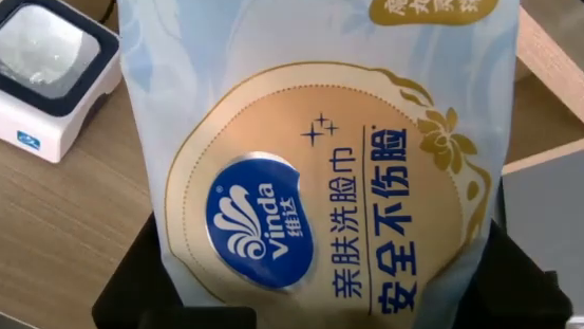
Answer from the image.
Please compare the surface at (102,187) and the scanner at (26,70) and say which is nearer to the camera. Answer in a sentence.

Between the surface at (102,187) and the scanner at (26,70), the lens is nearest to the scanner at (26,70).

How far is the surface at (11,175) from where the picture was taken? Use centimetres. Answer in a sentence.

The distance from the camera to the surface at (11,175) is 27.5 centimetres.

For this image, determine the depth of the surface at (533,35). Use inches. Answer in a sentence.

Measured from the camera, the surface at (533,35) is 8.3 inches away.

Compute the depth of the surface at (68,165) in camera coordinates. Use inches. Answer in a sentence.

The surface at (68,165) is at a depth of 11.9 inches.

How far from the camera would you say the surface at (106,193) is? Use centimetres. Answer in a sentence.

The estimated depth of the surface at (106,193) from the camera is 31.3 centimetres.

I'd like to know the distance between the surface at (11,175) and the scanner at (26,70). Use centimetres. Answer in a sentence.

Taking depth into account, the surface at (11,175) and the scanner at (26,70) are 9.0 centimetres apart.

